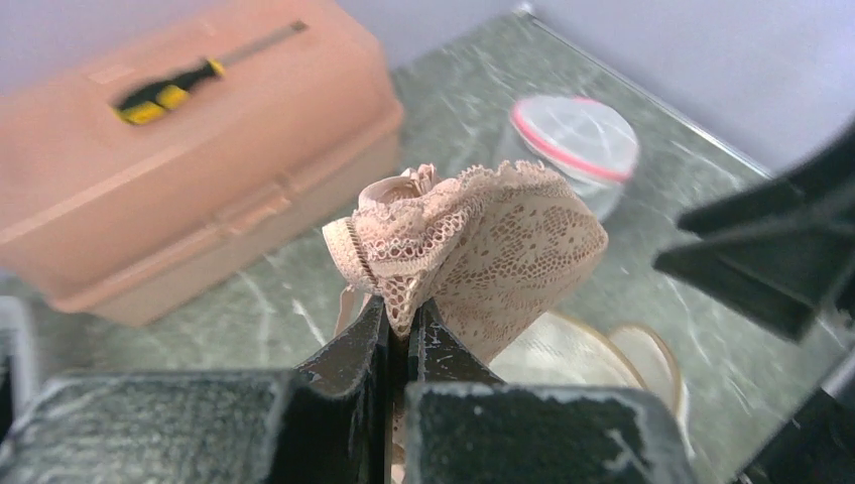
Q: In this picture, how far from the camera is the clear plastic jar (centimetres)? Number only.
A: 46.9
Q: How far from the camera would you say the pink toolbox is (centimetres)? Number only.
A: 38.8
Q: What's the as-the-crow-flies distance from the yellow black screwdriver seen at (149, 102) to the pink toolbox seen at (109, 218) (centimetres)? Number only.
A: 11.2
